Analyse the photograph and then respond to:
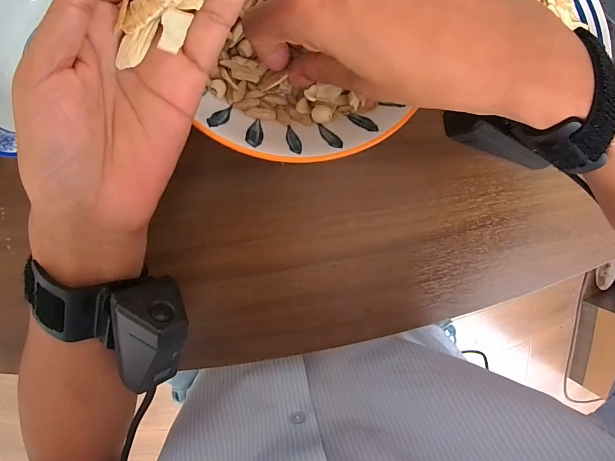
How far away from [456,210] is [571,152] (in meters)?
0.142

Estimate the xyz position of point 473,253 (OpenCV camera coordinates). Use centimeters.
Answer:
(13.4, 2.1, 28.7)

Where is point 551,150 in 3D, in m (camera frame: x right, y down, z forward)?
(0.107, -0.033, 0.139)

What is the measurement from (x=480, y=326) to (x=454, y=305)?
3.925 ft

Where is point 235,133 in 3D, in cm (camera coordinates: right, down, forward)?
(-3.8, -5.1, 19.4)

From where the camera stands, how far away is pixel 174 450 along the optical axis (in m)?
0.230

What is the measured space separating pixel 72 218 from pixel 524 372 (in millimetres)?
1739

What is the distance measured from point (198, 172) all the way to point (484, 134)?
17.6cm

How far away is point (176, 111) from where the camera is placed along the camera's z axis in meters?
0.150

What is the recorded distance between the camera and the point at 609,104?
116mm

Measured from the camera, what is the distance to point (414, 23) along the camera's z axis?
0.411ft

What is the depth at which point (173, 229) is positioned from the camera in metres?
0.242

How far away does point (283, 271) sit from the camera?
256 mm

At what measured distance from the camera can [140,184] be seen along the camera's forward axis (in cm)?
15.0

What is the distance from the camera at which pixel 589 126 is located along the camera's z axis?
4.77 inches

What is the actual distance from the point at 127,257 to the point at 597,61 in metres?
0.239

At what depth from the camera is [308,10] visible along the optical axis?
5.24 inches
